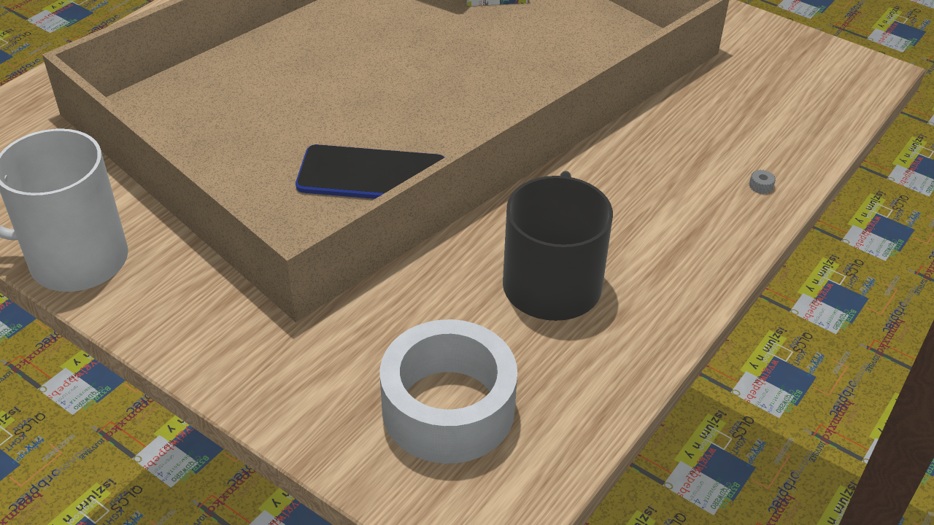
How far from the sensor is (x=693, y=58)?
4.009 ft

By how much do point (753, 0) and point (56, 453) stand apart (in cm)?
207.5

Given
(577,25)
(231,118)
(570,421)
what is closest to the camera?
(570,421)

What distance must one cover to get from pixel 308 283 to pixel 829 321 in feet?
4.776

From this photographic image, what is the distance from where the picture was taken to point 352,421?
0.884m

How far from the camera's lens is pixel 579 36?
1.274 m

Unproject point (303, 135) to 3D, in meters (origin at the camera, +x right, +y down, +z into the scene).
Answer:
(-0.167, -0.130, 1.137)

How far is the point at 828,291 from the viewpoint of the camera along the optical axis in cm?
219.1

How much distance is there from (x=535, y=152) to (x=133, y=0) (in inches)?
83.60

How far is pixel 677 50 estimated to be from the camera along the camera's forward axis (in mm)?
1186

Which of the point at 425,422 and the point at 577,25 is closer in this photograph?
the point at 425,422

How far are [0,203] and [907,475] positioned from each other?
0.891 meters

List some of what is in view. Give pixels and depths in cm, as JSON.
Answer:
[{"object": "phone", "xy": [358, 170], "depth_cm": 108.7}]

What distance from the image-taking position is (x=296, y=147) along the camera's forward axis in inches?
44.21

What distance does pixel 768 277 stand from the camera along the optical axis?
102.5 cm

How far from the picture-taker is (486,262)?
101.4 centimetres

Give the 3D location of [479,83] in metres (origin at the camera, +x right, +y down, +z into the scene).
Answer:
(0.014, -0.195, 1.206)
